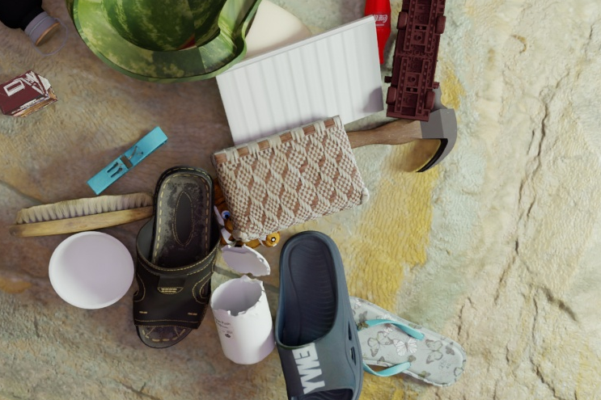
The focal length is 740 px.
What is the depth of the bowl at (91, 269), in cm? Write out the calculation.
Edges: (48, 269), (134, 269)
Physical span ≈ 11.5 cm
Span in the image = 134 - 48 = 86 px
Distance = focal length × physical span / span in the image = 740 × 11.5 / 86 = 99.0 cm
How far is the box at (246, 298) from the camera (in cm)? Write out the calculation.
Edges: (237, 247), (244, 365)
Physical span ≈ 15.7 cm
Span in the image = √((244 - 237)² + (365 - 247)²) = 118 px
Distance = focal length × physical span / span in the image = 740 × 15.7 / 118 = 98.5 cm
